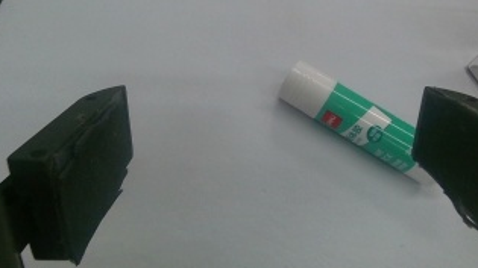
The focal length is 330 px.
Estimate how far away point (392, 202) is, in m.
0.177
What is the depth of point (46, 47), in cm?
20.0
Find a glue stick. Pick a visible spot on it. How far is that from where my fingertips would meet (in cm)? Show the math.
Where the fingertips would meet: pixel (266, 118), depth ≈ 11.4 cm
Glue stick: pixel (352, 121), depth ≈ 18.0 cm
Forward = object depth − fingertip depth = 18.0 − 11.4 = 6.6 cm
Right of the fingertips ≈ 5.3 cm
Down from the fingertips ≈ 0.6 cm
Straight-line distance = √(forward² + right² + down²) = √(6.6² + 5.3² + 0.6²) = 8.5 cm
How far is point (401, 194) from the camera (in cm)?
18.1
